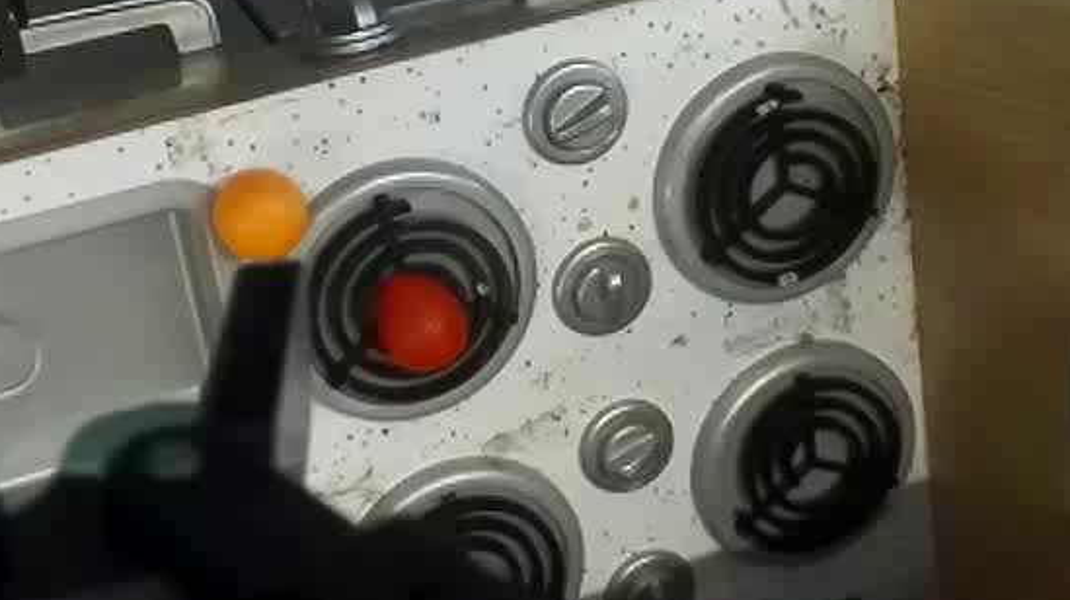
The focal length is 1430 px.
(1) Set the gripper width for the red ball located at (418, 308): how wide is it (cm)?
Solution: Around 4.4 cm.
(2) How far away from the viewer does the red ball located at (418, 308) sit (cm)?
Solution: Around 65.9 cm.
